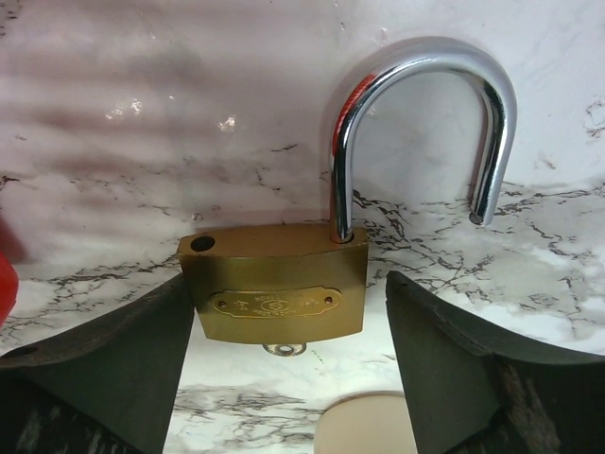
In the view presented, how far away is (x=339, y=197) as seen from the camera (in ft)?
0.40

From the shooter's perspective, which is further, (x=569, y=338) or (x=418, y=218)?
(x=569, y=338)

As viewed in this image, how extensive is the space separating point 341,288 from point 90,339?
8.2 cm

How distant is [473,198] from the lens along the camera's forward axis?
12.8 centimetres

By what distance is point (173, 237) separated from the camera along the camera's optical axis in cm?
14.1

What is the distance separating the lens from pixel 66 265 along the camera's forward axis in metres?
0.15

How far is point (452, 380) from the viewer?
0.08 m

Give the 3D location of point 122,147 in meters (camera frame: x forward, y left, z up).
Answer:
(0.118, 0.058, 0.026)

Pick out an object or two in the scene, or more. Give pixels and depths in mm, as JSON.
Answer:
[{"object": "large brass padlock", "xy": [274, 293], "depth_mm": 135}]

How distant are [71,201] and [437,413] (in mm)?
135

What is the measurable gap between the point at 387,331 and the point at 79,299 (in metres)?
0.14

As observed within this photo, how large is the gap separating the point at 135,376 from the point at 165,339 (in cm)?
2.1

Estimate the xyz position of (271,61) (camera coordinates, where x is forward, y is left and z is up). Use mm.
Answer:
(101, 9, 46)

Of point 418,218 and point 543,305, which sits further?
point 543,305

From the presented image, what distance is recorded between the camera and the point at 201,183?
0.414 feet

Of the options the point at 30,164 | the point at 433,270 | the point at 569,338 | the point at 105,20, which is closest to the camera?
the point at 105,20

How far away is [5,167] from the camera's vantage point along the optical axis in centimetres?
12.2

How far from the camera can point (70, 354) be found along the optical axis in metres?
0.07
